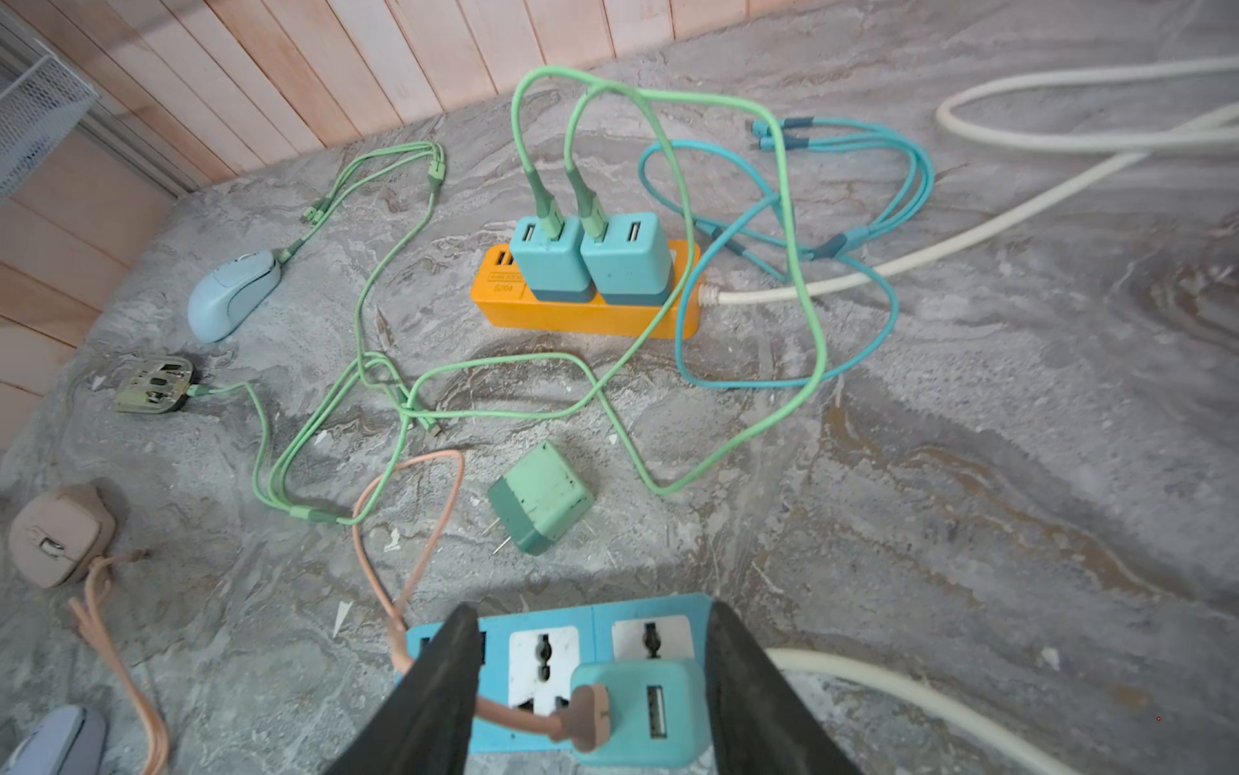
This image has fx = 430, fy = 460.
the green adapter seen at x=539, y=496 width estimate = 1.8 in
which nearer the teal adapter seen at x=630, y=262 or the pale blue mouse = the teal adapter
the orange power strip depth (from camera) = 11.9 in
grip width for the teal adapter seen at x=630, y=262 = 1.8 in
